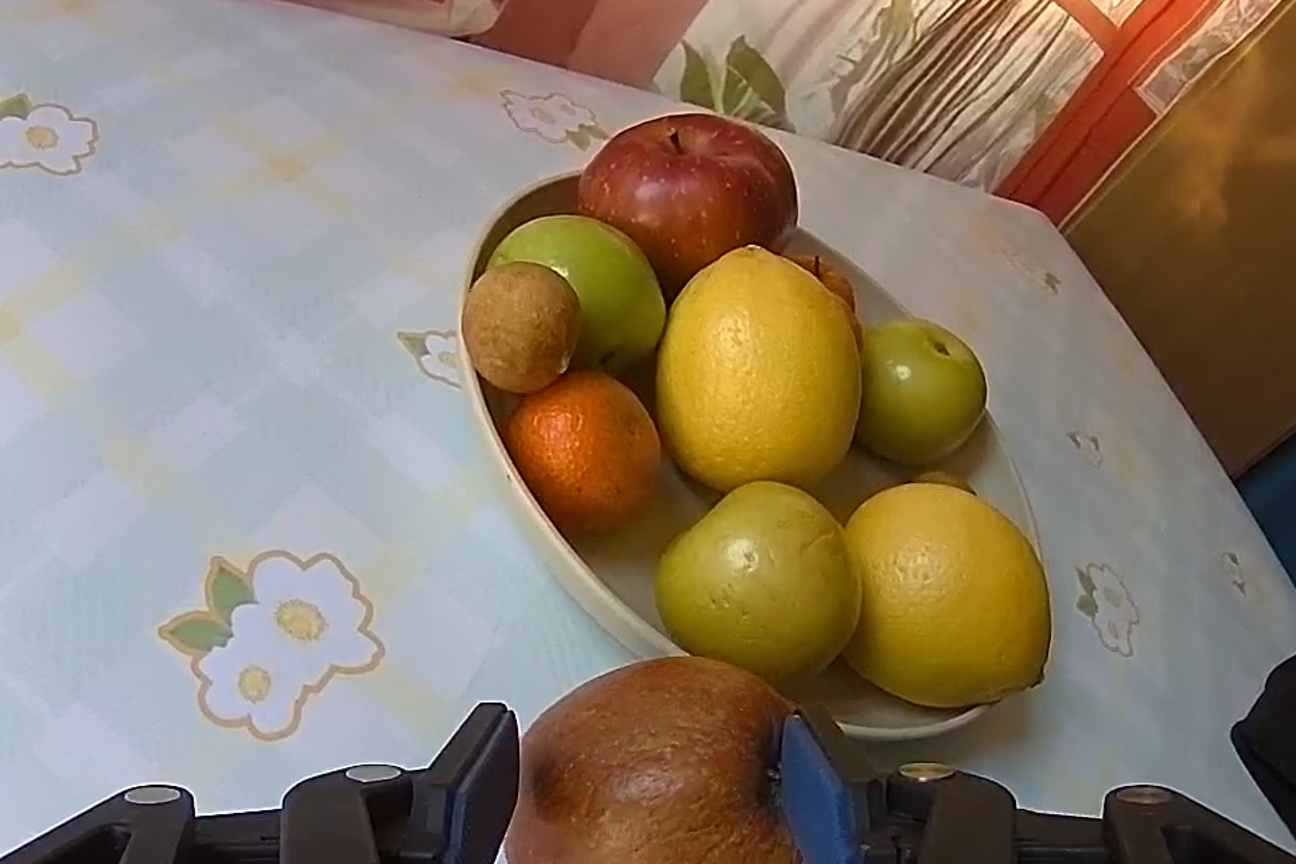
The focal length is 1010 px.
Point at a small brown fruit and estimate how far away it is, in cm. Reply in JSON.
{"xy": [521, 329], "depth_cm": 21.2}
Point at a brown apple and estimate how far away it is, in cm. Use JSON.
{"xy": [653, 833], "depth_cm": 13.5}
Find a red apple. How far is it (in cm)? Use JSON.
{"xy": [687, 194], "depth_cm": 26.2}
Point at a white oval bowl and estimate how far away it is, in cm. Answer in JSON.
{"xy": [487, 429], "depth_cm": 21.4}
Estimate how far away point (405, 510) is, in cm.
22.6
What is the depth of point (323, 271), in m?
0.256
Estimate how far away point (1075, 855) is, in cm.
8.7
